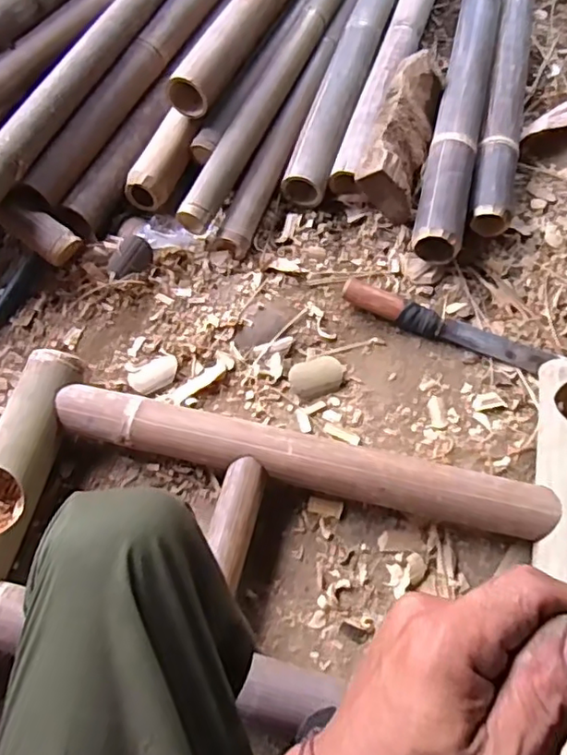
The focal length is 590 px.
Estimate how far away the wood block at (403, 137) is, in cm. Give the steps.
Opposite edges: (423, 49), (382, 214)
True size ≈ 26.8 cm
Apparent size = √((423 - 382)² + (214 - 49)²) = 170 px
Distance = focal length × true size / apparent size = 590 × 26.8 / 170 = 93.0 cm
